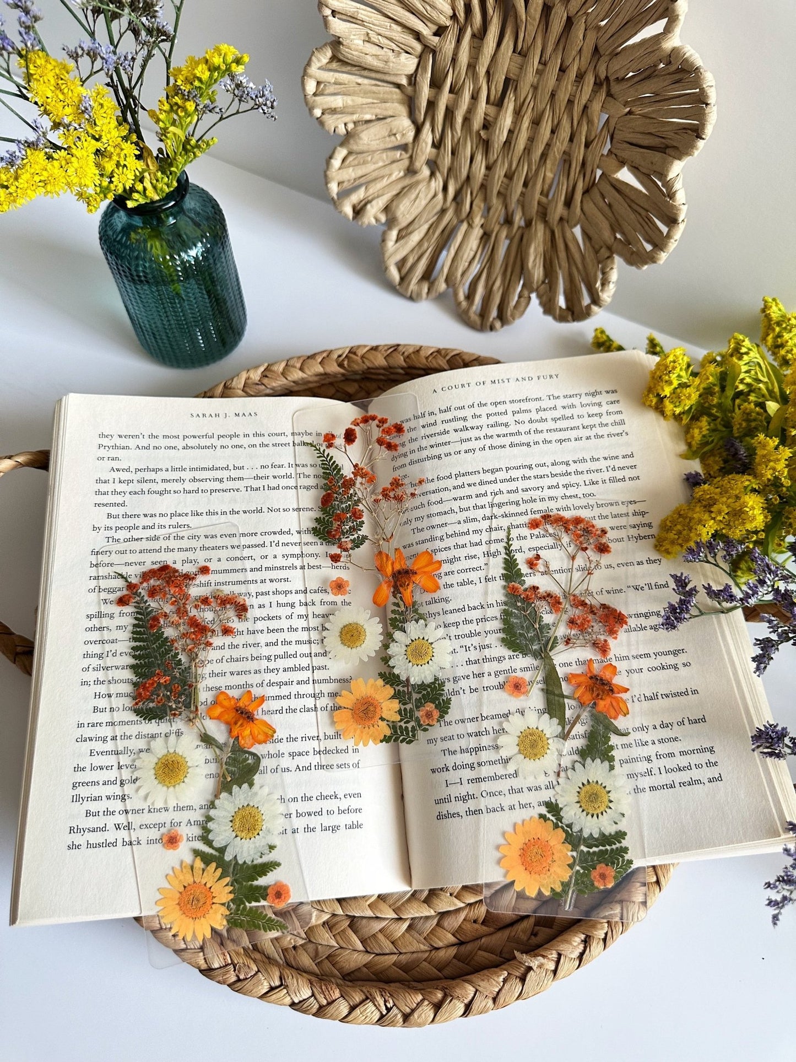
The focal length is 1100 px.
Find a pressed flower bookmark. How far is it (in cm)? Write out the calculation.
Pixel: (195, 751)
Opposite edges: (163, 544), (224, 930)
Size in pixels = √((224 - 163)² + (930 - 544)²) = 391 px
Real size ≈ 15.2 cm
Depth = focal length · real size / size in pixels = 1100 · 15.2 / 391 = 42.8 cm
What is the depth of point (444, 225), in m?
0.54
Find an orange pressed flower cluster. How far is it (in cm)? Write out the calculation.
Pixel: (187, 608)
Opposite edges: (128, 583), (234, 631)
Size in pixels = √((234 - 128)² + (631 - 583)²) = 116 px
Real size ≈ 4.8 cm
Depth = focal length · real size / size in pixels = 1100 · 4.8 / 116 = 45.5 cm
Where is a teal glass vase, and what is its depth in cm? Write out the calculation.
Pixel: (176, 275)
Opposite edges: (151, 203), (208, 364)
Size in pixels = √((208 - 151)² + (364 - 203)²) = 171 px
Real size ≈ 7.7 cm
Depth = focal length · real size / size in pixels = 1100 · 7.7 / 171 = 49.5 cm
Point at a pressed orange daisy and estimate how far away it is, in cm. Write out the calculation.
Pixel: (194, 901)
Opposite edges: (185, 940), (202, 863)
Size in pixels = √((202 - 185)² + (940 - 863)²) = 79 px
Real size ≈ 3.0 cm
Depth = focal length · real size / size in pixels = 1100 · 3.0 / 79 = 41.8 cm
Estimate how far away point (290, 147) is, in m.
0.57
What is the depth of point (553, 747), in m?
0.43
